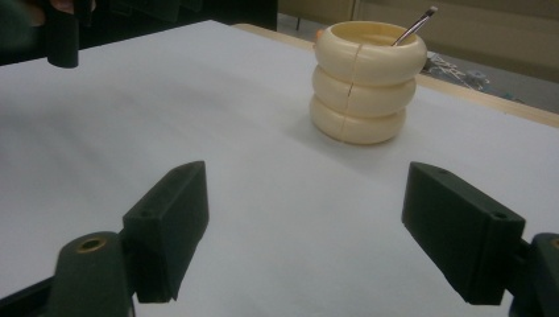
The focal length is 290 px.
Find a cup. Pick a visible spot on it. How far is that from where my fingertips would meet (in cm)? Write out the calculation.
Where the fingertips would meet: at (301, 175), depth ≈ 11.2 cm
Cup: at (368, 82), depth ≈ 25.2 cm
Ahead = object depth - fingertip depth = 25.2 - 11.2 = 14.0 cm
Right of the fingertips ≈ 7.0 cm
Down from the fingertips ≈ -7.3 cm
Straight-line distance = √(ahead² + right² + down²) = √(14.0² + 7.0² + (-7.3)²) = 17.3 cm
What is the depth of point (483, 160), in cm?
28.5
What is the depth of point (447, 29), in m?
1.403
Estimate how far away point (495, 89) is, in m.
1.852
